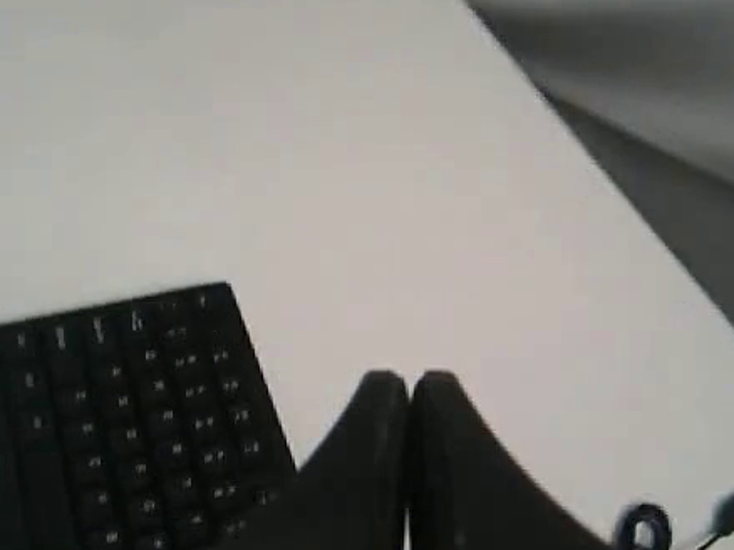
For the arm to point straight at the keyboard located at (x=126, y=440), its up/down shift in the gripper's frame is 16 centimeters down.
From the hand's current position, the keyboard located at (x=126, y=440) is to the left.
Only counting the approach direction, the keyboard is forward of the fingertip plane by 25 centimeters.
